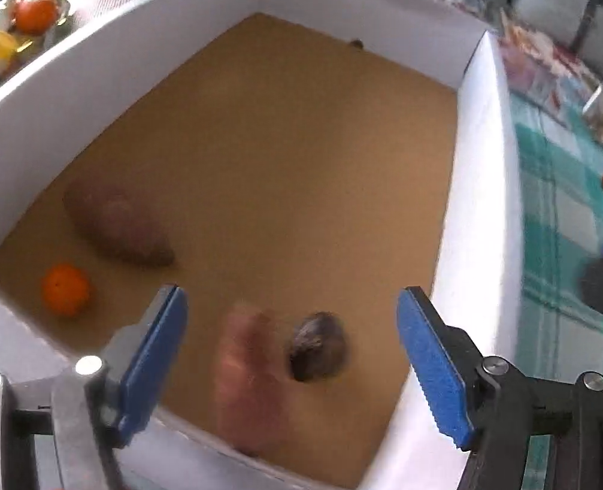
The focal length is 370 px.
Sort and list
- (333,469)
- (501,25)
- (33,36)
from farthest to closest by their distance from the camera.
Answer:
1. (501,25)
2. (33,36)
3. (333,469)

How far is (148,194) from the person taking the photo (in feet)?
0.816

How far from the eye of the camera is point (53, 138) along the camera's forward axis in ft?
0.698

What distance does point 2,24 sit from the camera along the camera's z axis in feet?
1.054

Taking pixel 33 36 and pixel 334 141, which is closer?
pixel 334 141

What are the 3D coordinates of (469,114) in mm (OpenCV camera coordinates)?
(167, -123, 321)

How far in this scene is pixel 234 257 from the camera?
0.241m

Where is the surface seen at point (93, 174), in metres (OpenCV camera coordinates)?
(-0.158, -0.050, 0.245)

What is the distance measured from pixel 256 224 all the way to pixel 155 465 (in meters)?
0.182

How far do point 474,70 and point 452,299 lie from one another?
0.278 m

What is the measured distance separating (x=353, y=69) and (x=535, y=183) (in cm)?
24.7

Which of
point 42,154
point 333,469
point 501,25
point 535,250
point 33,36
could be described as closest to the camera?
point 333,469

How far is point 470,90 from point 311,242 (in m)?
0.249

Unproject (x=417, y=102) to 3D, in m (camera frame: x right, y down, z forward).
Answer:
(0.130, -0.154, 0.371)

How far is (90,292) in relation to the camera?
0.203 metres

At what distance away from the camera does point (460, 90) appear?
39.4 cm

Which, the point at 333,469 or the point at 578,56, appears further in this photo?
the point at 578,56

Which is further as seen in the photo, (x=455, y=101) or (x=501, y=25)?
(x=501, y=25)

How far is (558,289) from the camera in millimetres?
289

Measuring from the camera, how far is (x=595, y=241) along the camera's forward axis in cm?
33.4

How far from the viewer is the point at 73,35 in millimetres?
192

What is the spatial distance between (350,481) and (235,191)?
0.696 ft

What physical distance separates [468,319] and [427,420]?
56 millimetres
